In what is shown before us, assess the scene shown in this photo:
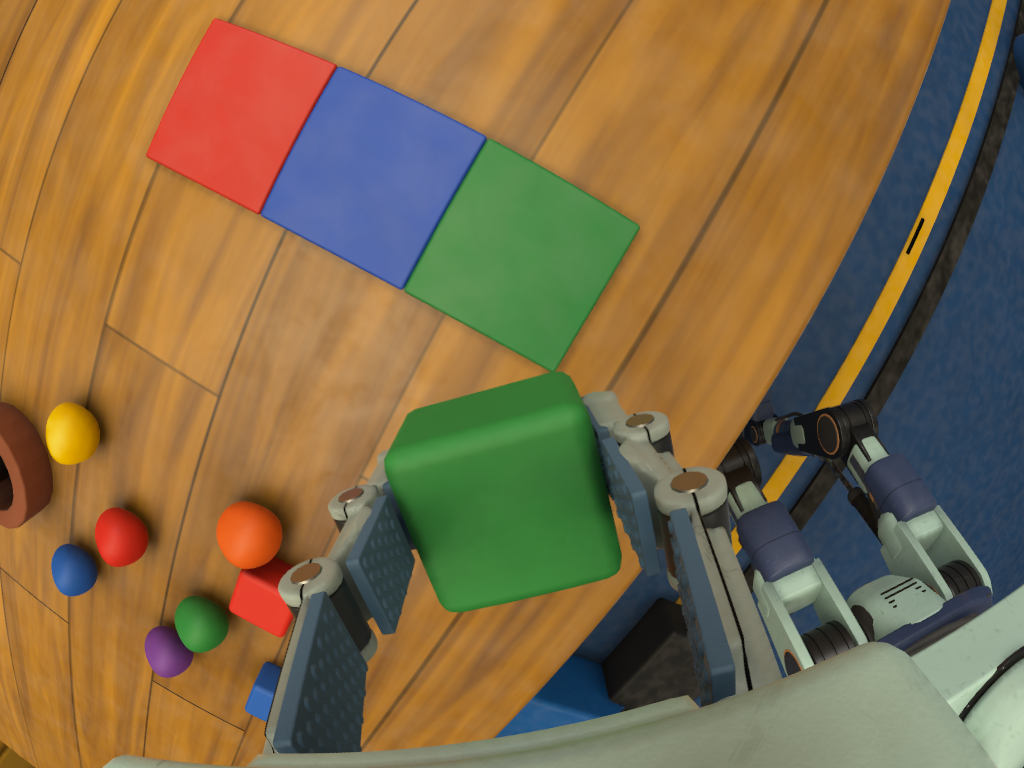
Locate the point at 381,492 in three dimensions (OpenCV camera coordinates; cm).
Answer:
(-4.0, 3.3, 15.6)

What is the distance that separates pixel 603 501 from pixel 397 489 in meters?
0.058

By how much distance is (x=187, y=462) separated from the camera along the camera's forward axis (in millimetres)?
422

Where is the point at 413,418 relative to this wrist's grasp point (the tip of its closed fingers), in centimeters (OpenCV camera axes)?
(-2.9, -1.8, 0.0)

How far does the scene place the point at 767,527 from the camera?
0.719 m

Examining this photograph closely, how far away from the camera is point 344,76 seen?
1.103ft

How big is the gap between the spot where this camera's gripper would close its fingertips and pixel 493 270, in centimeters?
24.0

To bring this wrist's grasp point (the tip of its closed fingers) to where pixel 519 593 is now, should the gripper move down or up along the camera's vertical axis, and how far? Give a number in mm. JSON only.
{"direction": "down", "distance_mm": 35}

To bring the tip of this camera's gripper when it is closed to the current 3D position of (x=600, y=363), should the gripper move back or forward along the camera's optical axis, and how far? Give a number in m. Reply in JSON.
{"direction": "forward", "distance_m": 0.240}

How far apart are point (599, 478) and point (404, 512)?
0.056 meters

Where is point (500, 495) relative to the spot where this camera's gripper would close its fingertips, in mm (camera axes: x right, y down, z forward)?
(0, 1, -23)

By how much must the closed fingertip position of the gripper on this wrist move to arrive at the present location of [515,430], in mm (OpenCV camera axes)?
(4, -17, -27)

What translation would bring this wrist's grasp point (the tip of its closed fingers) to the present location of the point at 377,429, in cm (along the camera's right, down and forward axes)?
(-10.5, 0.7, 25.0)

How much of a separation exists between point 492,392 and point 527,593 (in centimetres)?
6.5

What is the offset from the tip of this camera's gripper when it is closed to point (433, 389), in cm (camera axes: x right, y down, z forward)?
(-5.8, -2.5, 24.2)

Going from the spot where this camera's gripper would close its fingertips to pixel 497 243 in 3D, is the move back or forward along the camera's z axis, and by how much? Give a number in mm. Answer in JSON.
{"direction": "forward", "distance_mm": 207}

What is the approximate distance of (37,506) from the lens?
0.405 metres

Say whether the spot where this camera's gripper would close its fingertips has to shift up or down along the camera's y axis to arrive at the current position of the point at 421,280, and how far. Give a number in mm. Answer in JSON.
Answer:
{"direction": "up", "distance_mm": 105}

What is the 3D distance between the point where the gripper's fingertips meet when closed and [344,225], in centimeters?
27.5

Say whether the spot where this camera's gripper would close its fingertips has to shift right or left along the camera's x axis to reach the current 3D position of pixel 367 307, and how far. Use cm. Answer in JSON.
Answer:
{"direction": "left", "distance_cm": 10.7}
